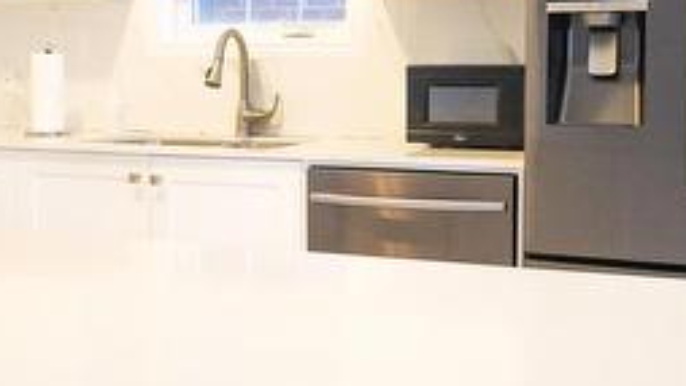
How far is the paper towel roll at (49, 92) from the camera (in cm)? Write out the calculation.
Opposite edges: (48, 47), (47, 137)
True size ≈ 35.3 cm
Apparent size = √((48 - 47)² + (137 - 47)²) = 90 px
Focal length ≈ 820 px
Distance from the camera = focal length · true size / apparent size = 820 · 35.3 / 90 = 321.6 cm
